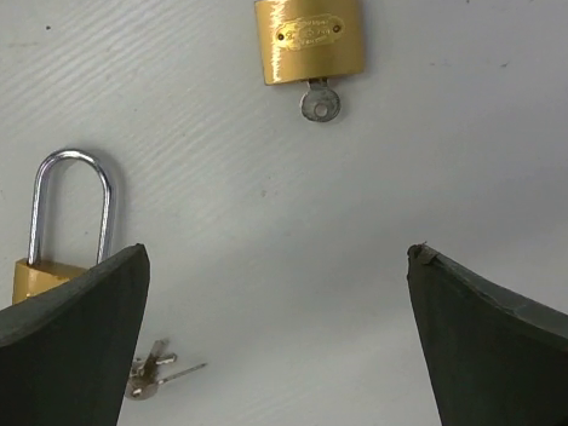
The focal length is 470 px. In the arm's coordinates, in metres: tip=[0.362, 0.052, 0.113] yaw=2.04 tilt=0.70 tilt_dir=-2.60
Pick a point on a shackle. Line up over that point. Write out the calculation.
Shackle: pixel (67, 154)
Spot straight below the gripper: (291, 194)
Offset right in the picture ≈ -0.122 m
Offset up in the picture ≈ 0.021 m
Picture right, in the arm's axes = (cos(yaw), sin(yaw)) = (cos(2.04), sin(2.04)) = (-0.452, 0.892)
Picture up, in the arm's axes = (-sin(yaw), cos(yaw)) = (-0.892, -0.452)
Move = offset right × picture right + offset up × picture up = -0.122 × (-0.452, 0.892) + 0.021 × (-0.892, -0.452) = (0.036, -0.118) m
Target = tip + move = (0.362, 0.052) + (0.036, -0.118) = (0.398, -0.066) m
Length of the move = √(0.036² + (-0.118)²) = 0.123 m
Lined up already (within 0.02 m)? 0.123 ≥ 0.02, so no
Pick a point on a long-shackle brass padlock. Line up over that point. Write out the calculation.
Long-shackle brass padlock: pixel (311, 33)
Spot straight below the gripper: (291, 194)
Offset right in the picture ≈ 0.010 m
Offset up in the picture ≈ 0.079 m
Picture right, in the arm's axes = (cos(yaw), sin(yaw)) = (cos(2.04), sin(2.04)) = (-0.452, 0.892)
Picture up, in the arm's axes = (-sin(yaw), cos(yaw)) = (-0.892, -0.452)
Move = offset right × picture right + offset up × picture up = 0.010 × (-0.452, 0.892) + 0.079 × (-0.892, -0.452) = (-0.075, -0.027) m
Target = tip + move = (0.362, 0.052) + (-0.075, -0.027) = (0.287, 0.025) m
Length of the move = √((-0.075)² + (-0.027)²) = 0.080 m
Lined up already (within 0.02 m)? 0.080 ≥ 0.02, so no
